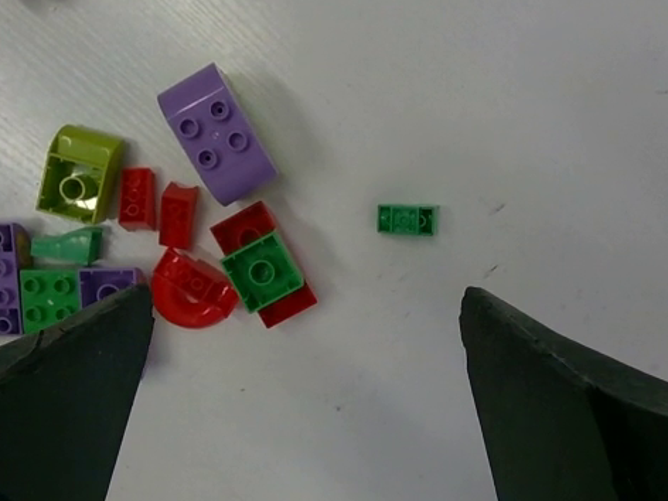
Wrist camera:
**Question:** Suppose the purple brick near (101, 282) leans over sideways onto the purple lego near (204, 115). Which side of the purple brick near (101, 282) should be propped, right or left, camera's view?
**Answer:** Right.

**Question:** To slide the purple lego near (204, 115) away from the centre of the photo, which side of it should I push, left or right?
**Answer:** Right.

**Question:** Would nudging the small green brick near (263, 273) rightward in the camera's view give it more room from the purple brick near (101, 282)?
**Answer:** Yes.

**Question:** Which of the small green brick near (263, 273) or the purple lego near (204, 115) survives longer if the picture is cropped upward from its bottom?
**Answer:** The purple lego.

